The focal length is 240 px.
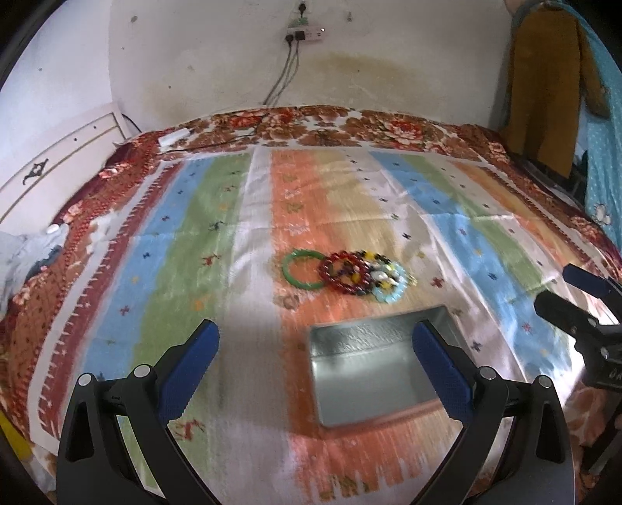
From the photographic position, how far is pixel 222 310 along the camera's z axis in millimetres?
276

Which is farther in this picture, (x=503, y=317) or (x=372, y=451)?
(x=503, y=317)

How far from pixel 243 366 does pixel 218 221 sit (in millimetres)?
286

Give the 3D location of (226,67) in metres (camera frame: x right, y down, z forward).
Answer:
(-0.383, -0.819, 0.742)

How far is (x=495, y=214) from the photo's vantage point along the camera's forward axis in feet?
1.612

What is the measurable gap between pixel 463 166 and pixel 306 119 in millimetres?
667

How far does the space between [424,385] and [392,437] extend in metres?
0.067

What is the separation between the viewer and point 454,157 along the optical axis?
0.812 m

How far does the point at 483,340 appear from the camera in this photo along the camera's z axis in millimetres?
234

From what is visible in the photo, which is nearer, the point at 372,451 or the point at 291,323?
the point at 372,451

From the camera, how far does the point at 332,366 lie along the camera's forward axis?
230 millimetres

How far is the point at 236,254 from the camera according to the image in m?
0.353

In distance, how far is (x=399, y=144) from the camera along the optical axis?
828 millimetres

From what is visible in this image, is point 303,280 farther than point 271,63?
No

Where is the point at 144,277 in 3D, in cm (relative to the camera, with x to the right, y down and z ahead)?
(-26.9, 3.3, 30.6)

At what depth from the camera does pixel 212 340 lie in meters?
0.099

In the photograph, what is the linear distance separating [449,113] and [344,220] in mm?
1084
